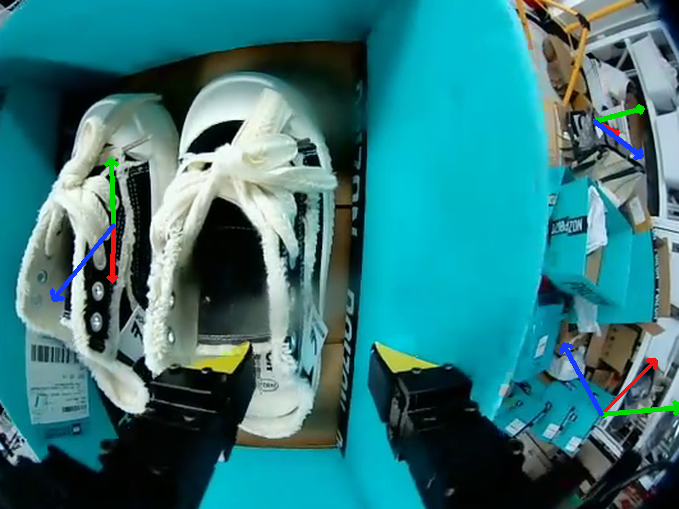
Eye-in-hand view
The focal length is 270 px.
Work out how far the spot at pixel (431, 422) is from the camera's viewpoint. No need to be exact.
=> Approx. 6 centimetres
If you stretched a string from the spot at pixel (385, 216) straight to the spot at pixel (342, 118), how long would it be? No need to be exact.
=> Approx. 9 centimetres
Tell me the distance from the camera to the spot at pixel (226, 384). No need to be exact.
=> Approx. 7 centimetres
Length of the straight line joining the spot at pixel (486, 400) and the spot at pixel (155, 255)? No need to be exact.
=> Approx. 15 centimetres
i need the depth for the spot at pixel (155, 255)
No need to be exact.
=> Approx. 11 centimetres
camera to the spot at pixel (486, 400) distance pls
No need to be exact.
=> Approx. 7 centimetres
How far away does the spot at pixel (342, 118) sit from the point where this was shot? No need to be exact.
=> Approx. 18 centimetres
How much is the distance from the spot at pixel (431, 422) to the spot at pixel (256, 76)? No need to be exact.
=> Approx. 18 centimetres
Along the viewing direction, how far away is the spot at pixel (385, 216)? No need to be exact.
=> Approx. 14 centimetres
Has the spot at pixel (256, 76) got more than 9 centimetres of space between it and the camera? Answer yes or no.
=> Yes
